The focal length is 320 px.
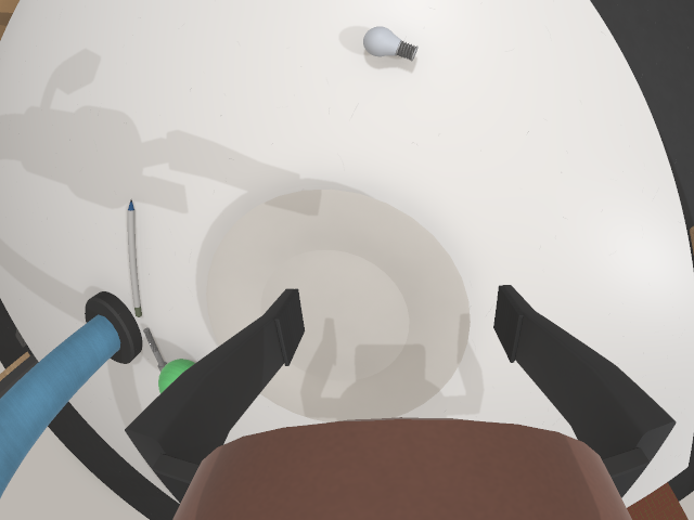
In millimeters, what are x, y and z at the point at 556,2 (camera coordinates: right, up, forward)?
(149, 198, 151)

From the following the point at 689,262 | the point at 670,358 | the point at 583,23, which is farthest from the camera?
the point at 670,358

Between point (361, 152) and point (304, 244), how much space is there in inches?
3.16

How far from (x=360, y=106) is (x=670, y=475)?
85.6 centimetres

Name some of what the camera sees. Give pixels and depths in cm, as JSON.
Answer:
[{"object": "bulb", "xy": [387, 43], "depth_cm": 17.5}, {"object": "pen", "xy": [133, 258], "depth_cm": 28.0}, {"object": "plate", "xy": [351, 302], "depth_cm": 25.8}, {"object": "bolt", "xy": [155, 349], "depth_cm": 31.6}]

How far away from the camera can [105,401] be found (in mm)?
406

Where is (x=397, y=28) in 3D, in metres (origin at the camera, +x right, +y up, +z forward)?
(0.030, 0.162, 0.185)

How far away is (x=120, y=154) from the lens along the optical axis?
251 millimetres

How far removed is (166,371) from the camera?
0.921 feet

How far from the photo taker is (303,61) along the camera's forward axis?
20.4 cm

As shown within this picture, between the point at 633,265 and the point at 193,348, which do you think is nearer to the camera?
the point at 633,265

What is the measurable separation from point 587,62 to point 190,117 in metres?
0.318

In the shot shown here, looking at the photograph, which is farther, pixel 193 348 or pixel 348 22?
pixel 193 348

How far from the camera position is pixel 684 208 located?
71.7 cm

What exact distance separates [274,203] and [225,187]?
0.178 ft

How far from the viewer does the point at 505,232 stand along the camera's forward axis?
0.728ft

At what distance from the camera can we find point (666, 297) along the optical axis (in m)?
0.210

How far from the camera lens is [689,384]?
23.6 cm
